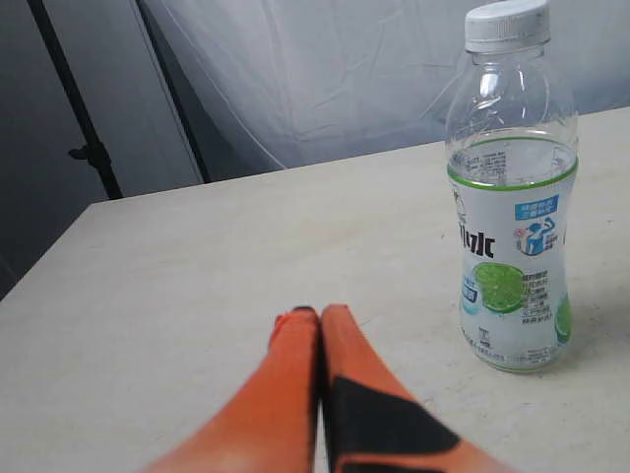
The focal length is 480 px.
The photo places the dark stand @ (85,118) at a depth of 80.8 cm.
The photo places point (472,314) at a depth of 34.1 cm.
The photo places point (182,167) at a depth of 99.5 cm.
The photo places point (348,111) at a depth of 79.9 cm.
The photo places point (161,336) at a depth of 44.7 cm.
